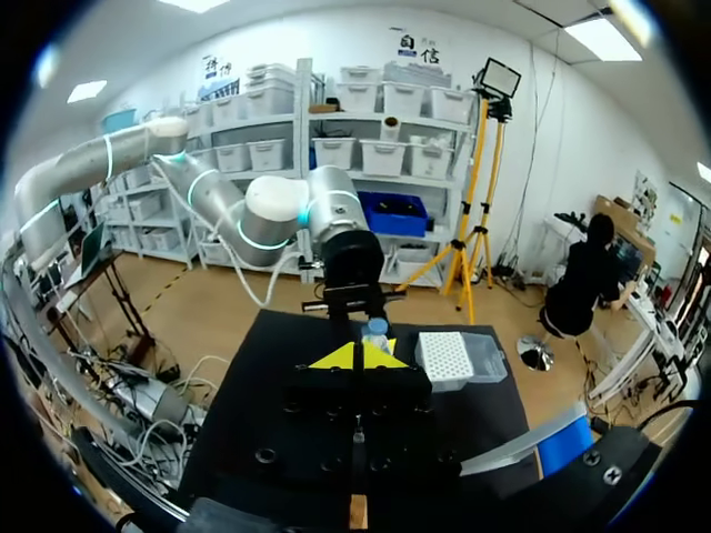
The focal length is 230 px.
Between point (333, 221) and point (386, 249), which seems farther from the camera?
point (386, 249)

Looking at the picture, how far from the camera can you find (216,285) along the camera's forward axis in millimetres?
1880

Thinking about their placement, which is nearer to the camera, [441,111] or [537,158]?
[441,111]

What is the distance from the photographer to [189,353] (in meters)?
1.215

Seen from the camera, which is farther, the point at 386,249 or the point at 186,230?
the point at 186,230

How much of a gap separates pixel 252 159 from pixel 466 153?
168.6cm

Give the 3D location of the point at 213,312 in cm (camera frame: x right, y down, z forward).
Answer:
(-118.1, 43.3, 159.7)

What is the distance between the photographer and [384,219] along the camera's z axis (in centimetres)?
158.9

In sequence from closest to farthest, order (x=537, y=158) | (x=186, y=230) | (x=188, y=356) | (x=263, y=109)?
(x=188, y=356), (x=263, y=109), (x=537, y=158), (x=186, y=230)

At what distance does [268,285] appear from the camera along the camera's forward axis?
1.943 m

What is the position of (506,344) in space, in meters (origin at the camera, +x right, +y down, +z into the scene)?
(1.117, 0.656, 1.454)

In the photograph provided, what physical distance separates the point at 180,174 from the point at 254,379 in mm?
486

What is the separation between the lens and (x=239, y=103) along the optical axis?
1.313 m

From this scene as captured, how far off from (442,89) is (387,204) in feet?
3.446

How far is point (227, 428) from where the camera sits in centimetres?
31.8

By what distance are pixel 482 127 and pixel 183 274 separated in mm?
2953

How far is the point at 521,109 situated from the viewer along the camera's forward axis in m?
1.471

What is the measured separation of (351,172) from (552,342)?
2.095m

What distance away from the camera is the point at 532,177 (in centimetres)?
178.4

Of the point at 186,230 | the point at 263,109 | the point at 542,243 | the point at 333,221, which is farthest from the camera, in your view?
the point at 186,230

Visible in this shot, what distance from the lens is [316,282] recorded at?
6.675 feet

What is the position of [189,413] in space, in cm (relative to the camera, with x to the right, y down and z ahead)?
(-89.6, 81.3, 77.6)

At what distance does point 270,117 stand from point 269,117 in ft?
0.033
